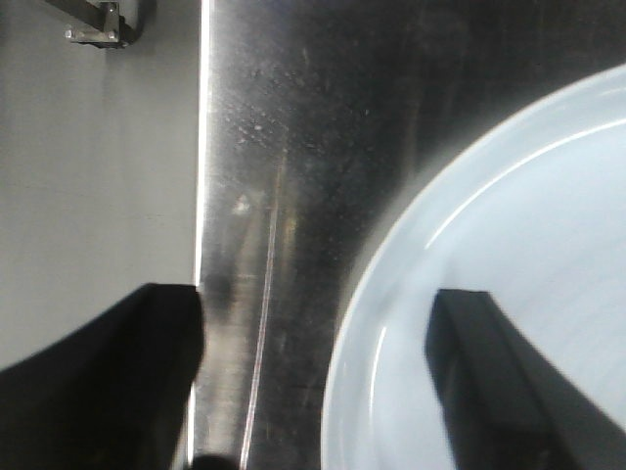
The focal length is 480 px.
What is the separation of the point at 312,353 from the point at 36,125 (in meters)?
1.098

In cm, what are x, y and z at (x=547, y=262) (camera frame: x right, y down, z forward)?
(6.7, 1.4, 13.2)

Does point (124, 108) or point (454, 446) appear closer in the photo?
point (454, 446)

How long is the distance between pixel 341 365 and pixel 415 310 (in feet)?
0.082

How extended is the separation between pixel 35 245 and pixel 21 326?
187mm

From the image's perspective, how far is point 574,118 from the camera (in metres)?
0.120

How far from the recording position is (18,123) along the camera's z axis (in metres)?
1.060

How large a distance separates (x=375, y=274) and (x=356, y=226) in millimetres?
18

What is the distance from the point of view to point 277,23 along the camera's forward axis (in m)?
0.138

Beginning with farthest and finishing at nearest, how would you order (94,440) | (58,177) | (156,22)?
1. (58,177)
2. (156,22)
3. (94,440)

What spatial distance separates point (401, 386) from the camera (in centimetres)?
13.5

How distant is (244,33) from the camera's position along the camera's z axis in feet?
0.457

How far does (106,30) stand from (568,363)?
1.004m

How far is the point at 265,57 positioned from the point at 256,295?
6.9 centimetres

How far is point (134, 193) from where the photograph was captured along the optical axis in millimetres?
1028

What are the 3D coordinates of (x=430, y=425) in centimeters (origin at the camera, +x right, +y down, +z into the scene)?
(3.7, 6.1, 13.7)

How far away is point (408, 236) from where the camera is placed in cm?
12.7

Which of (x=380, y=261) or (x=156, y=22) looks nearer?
(x=380, y=261)

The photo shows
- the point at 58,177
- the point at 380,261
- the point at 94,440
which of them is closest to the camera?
the point at 94,440

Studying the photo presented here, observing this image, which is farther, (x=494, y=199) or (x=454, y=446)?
(x=494, y=199)

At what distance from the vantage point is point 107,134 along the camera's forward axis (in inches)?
40.36

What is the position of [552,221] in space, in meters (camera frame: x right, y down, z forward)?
(0.067, 0.003, 0.130)

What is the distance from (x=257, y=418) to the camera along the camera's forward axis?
0.480 feet
